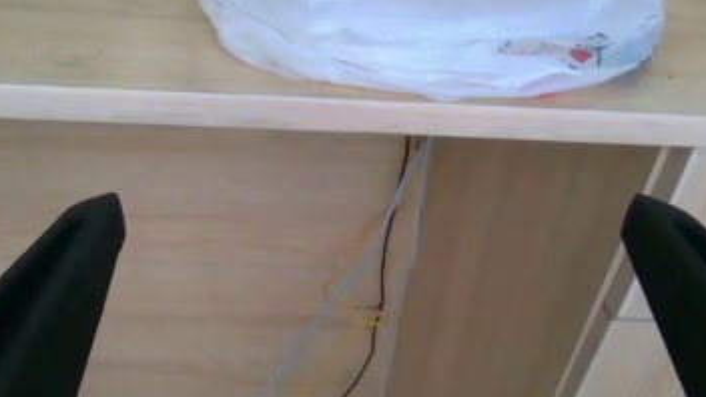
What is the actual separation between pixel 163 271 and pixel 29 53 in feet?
2.29

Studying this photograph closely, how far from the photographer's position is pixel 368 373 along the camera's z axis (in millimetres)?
1157

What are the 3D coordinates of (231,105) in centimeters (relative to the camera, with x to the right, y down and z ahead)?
(-6.2, -4.6, 33.2)

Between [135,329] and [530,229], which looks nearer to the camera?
[530,229]

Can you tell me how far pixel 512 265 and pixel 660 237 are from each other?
507 millimetres

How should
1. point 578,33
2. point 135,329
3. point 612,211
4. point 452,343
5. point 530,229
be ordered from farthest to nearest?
1. point 135,329
2. point 452,343
3. point 530,229
4. point 612,211
5. point 578,33

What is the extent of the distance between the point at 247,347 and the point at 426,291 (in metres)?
0.38

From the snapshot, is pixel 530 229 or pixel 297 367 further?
pixel 297 367

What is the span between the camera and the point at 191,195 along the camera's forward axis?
939 millimetres

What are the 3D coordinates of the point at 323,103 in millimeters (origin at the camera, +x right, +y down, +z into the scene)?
(-15, -47, 334)

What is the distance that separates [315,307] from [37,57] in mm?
775

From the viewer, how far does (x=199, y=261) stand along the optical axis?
1009 millimetres

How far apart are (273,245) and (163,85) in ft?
2.22

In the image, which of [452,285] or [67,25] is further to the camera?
[452,285]

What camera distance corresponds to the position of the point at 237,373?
1.17 m

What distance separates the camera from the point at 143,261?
1005 mm

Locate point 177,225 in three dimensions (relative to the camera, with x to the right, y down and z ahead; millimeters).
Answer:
(-264, 43, 967)

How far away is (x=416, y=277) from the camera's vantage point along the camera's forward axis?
0.95m

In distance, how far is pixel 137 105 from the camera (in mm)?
329

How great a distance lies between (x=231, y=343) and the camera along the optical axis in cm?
111.9

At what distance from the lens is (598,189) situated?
0.47 metres

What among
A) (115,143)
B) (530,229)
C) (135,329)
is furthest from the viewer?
(135,329)

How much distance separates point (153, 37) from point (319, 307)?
0.74 metres
